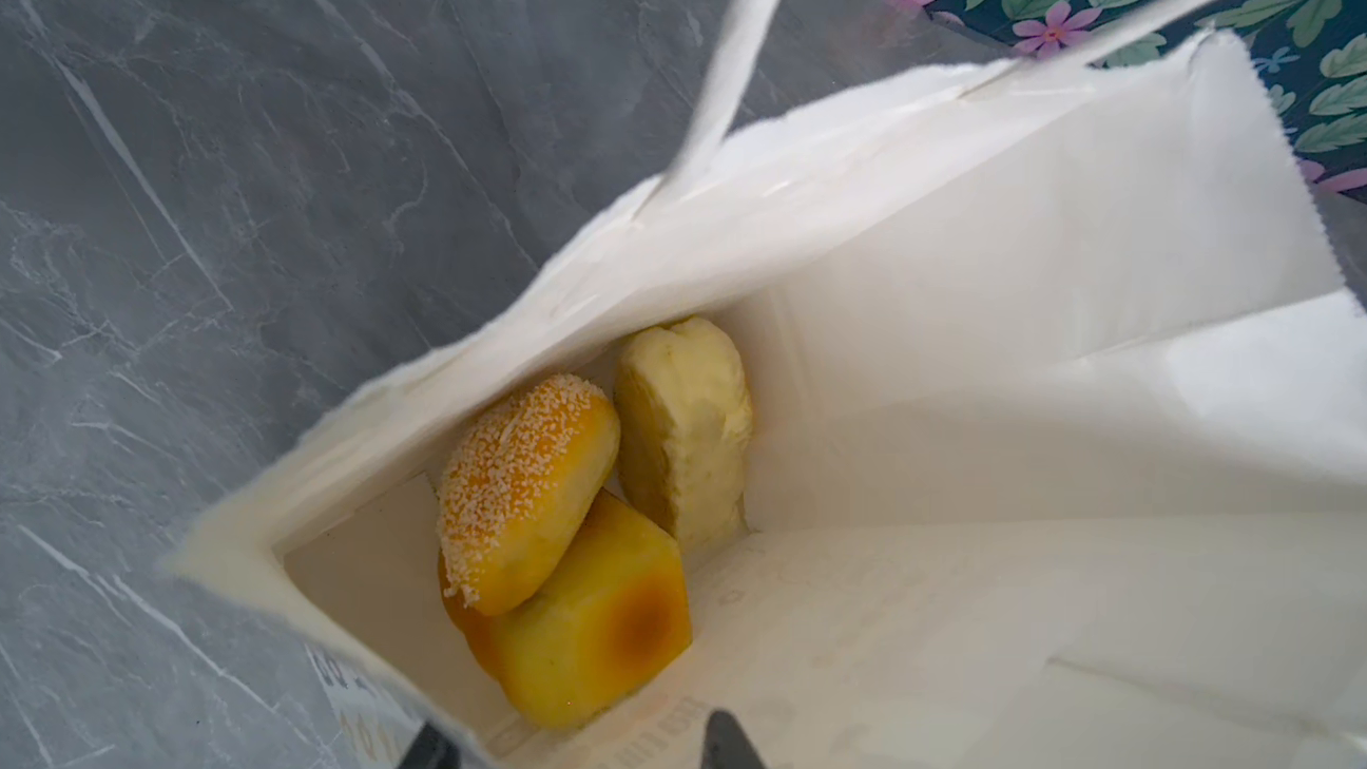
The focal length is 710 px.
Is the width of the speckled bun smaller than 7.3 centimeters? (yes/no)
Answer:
yes
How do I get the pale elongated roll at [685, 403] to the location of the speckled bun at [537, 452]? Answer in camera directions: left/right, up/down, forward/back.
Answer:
5.6 centimeters to the left, 1.4 centimeters down and 3.0 centimeters back
